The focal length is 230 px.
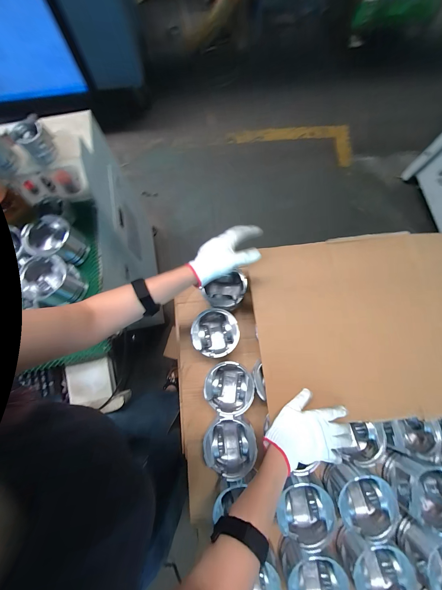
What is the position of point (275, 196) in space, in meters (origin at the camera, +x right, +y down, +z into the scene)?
(0.407, -0.737, 1.737)

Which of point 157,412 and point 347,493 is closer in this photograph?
point 347,493

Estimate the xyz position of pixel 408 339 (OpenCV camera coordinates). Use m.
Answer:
(0.452, 0.108, 0.557)

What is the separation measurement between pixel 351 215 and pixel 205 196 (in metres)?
1.052

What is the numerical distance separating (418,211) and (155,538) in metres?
2.256

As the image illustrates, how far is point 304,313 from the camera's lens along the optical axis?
56.4cm

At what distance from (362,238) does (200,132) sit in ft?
5.630

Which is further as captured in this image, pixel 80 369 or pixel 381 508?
pixel 80 369

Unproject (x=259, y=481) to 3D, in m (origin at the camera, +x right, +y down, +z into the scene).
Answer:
(0.063, 0.303, 0.377)

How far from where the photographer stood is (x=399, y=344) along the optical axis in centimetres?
55.6

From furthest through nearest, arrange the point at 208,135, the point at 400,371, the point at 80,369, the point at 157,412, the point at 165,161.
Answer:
the point at 208,135 → the point at 165,161 → the point at 157,412 → the point at 80,369 → the point at 400,371

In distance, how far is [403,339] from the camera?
21.95 inches

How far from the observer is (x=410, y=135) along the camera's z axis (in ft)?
6.057

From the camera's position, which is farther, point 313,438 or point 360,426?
point 360,426

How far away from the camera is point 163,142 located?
5.640ft

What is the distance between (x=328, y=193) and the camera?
1.672 metres

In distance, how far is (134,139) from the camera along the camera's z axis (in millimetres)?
1692

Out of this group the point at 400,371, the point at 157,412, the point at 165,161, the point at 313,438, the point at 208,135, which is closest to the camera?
the point at 313,438

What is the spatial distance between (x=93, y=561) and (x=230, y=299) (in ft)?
1.465

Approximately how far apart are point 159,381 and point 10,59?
3.913 ft

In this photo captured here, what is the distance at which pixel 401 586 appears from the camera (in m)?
0.442

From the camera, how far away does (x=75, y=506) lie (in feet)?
0.706

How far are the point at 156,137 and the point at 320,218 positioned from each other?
1357 mm
